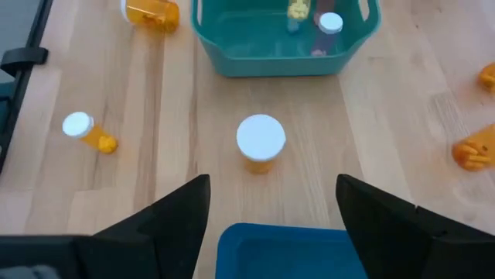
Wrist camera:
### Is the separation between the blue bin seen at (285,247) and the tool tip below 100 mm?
No.

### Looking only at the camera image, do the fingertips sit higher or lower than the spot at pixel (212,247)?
Higher.

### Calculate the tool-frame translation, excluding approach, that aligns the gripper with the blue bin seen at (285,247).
27 mm right / 135 mm down.

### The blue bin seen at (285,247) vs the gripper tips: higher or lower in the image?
Lower.

